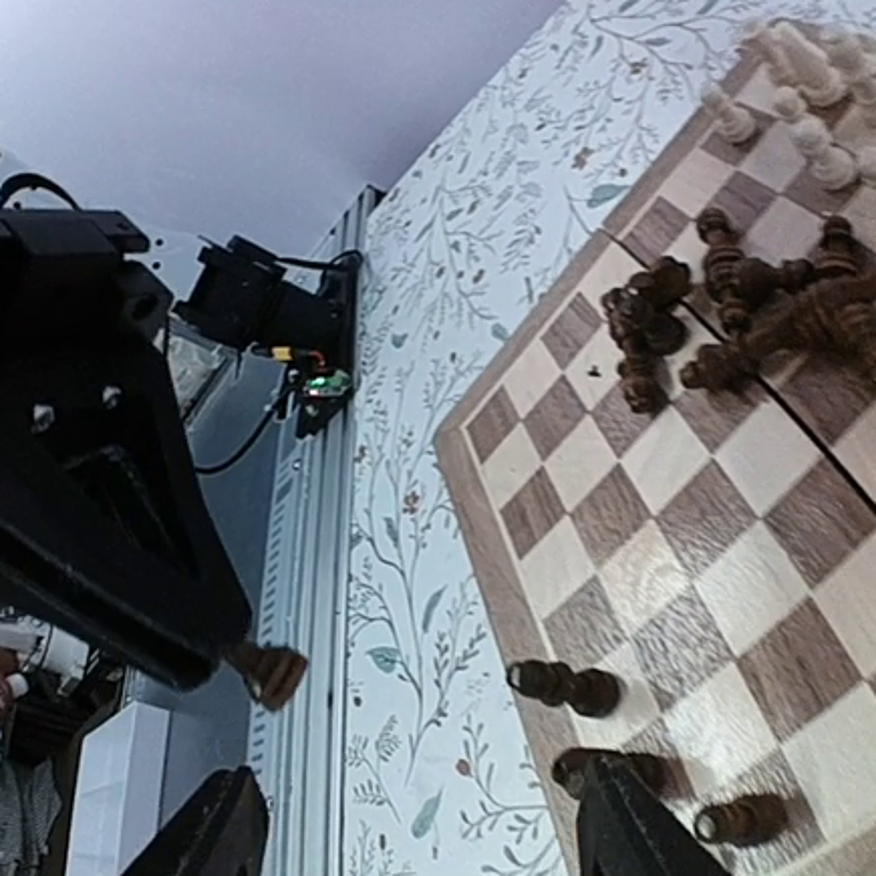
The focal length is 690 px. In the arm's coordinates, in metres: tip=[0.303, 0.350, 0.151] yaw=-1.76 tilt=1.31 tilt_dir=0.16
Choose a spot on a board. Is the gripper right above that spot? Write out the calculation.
Board: at (697, 552)
Where the gripper would land: (738, 813)
Error right in the picture ≈ -0.002 m
Error up in the picture ≈ 0.085 m
Picture right, in the arm's axes = (cos(yaw), sin(yaw)) = (cos(-1.76), sin(-1.76)) = (-0.188, -0.982)
Picture up, in the arm's axes = (-sin(yaw), cos(yaw)) = (0.982, -0.188)
Move = error right * picture right + error up * picture up = -0.002 * (-0.188, -0.982) + 0.085 * (0.982, -0.188) = (0.084, -0.014) m
New position = tip + move = (0.303, 0.350) + (0.084, -0.014) = (0.387, 0.336) m
Length of the move = sqrt(0.084^2 + (-0.014)^2) = 0.085 m
Lined up (within 0.02 m)? 0.085 >= 0.02, so no
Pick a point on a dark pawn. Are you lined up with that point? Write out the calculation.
Dark pawn: at (550, 683)
Where the gripper would land: (738, 813)
Error right in the picture ≈ -0.045 m
Error up in the picture ≈ 0.051 m
Picture right, in the arm's axes = (cos(yaw), sin(yaw)) = (cos(-1.76), sin(-1.76)) = (-0.188, -0.982)
Picture up, in the arm's axes = (-sin(yaw), cos(yaw)) = (0.982, -0.188)
Move = error right * picture right + error up * picture up = -0.045 * (-0.188, -0.982) + 0.051 * (0.982, -0.188) = (0.059, 0.035) m
New position = tip + move = (0.303, 0.350) + (0.059, 0.035) = (0.362, 0.385) m
Length of the move = sqrt(0.059^2 + 0.035^2) = 0.069 m
Lined up (within 0.02 m)? 0.069 >= 0.02, so no
